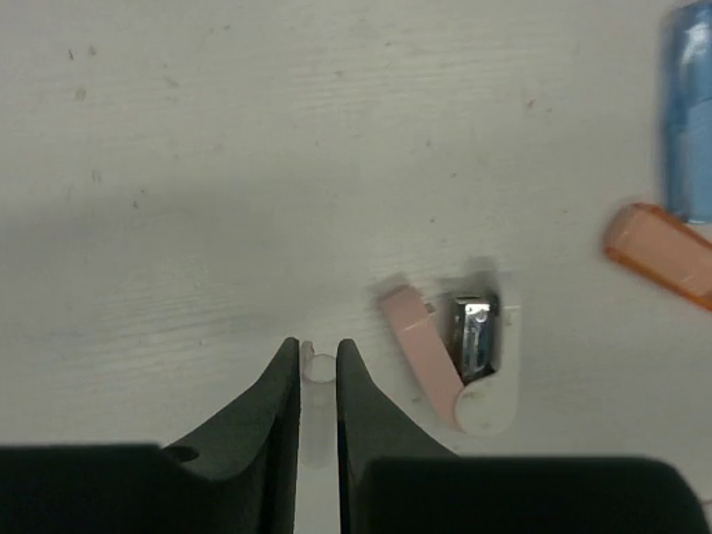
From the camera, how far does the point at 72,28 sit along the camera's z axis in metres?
0.20

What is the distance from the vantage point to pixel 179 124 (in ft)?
0.68

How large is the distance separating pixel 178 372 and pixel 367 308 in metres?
0.09

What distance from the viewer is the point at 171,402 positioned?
0.752ft

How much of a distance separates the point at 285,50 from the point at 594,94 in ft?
0.41

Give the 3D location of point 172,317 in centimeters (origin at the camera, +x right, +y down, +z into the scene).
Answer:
(-7.7, 2.1, 22.2)

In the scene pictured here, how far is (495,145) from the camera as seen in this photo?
8.63 inches

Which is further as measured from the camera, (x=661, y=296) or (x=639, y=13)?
(x=661, y=296)

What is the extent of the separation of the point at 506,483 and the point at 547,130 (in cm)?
20.5

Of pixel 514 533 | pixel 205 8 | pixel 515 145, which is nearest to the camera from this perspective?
pixel 514 533

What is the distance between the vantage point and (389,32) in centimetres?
20.7

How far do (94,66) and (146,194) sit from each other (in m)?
0.05

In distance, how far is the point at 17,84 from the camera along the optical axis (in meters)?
0.20

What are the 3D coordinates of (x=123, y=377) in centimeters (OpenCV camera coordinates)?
(-10.0, 4.7, 22.5)

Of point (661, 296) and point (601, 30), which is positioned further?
point (661, 296)

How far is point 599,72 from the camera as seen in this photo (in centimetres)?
21.7

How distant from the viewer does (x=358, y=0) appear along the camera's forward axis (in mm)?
203

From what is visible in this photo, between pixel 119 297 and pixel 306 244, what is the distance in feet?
0.26

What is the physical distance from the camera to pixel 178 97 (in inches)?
8.05

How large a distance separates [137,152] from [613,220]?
0.646 feet

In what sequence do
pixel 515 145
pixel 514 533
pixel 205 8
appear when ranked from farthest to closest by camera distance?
pixel 515 145
pixel 205 8
pixel 514 533

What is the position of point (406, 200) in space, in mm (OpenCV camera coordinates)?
(21, -27, 221)

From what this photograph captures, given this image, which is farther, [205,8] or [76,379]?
[76,379]
